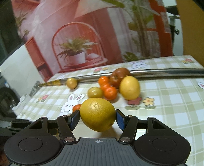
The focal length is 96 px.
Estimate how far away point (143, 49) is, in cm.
55.1
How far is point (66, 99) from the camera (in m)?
0.35
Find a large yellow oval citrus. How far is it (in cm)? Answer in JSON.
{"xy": [98, 113], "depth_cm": 11.8}
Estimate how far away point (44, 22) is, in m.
0.54
